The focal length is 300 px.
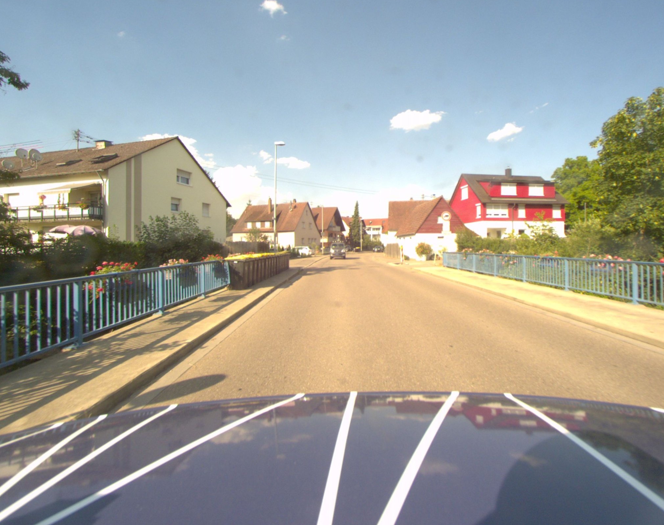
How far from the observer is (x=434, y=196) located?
36.0m

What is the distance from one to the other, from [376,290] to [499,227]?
29.6m

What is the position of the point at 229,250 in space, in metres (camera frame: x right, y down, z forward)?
(-5.78, -0.72, 17.76)

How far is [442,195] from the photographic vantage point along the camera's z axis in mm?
33510

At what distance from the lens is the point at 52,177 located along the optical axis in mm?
23377

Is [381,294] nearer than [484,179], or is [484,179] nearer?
[381,294]

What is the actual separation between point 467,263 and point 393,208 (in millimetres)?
40895

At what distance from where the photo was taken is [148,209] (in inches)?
972

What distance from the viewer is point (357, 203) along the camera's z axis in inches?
3054

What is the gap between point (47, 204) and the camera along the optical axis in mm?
24215

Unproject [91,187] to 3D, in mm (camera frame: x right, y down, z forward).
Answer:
(-17663, -5570, 23332)

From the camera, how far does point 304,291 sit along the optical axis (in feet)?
36.9

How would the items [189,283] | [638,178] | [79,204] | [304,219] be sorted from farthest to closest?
[304,219], [79,204], [638,178], [189,283]

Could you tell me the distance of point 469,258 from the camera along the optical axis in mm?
15182

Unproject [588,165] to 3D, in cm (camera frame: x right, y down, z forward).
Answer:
(4261, -1604, 4559)

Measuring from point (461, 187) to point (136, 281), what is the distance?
38478mm

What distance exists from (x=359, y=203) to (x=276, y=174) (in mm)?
60310

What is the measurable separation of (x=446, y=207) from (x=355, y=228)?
46.0 meters

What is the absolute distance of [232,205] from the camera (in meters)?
34.1

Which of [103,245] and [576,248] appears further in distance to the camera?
[576,248]

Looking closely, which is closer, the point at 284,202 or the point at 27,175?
the point at 27,175

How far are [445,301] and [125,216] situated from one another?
23.8 m

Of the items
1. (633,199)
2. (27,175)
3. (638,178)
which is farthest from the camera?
(27,175)
